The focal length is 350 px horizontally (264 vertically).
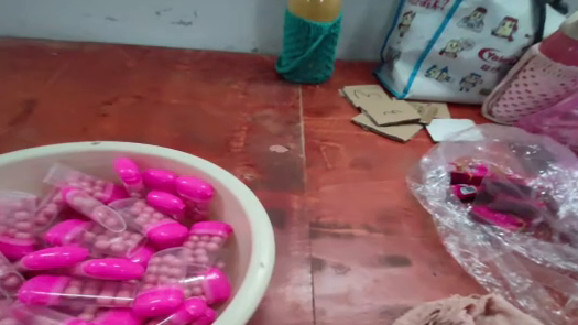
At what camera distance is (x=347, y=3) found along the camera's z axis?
708 millimetres

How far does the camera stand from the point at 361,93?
64.6 cm

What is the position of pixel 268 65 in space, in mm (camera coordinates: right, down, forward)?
(-36, -222, 721)

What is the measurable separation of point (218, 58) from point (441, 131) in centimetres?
44.0

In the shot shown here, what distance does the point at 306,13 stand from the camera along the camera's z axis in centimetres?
59.6

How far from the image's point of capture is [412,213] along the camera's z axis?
1.368 feet

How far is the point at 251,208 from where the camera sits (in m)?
0.29

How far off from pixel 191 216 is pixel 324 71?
0.44m

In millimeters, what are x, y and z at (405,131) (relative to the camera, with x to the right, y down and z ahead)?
(178, -56, 556)

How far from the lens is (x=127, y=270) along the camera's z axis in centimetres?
24.4

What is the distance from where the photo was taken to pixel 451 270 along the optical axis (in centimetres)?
34.5

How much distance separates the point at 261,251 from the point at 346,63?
0.62 meters

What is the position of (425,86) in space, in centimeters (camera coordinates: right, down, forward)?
(22.7, -15.7, 63.0)

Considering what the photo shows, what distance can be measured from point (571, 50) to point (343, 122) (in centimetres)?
32.0

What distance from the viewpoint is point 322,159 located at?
1.622ft

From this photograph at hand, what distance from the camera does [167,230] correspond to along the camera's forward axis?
0.30m
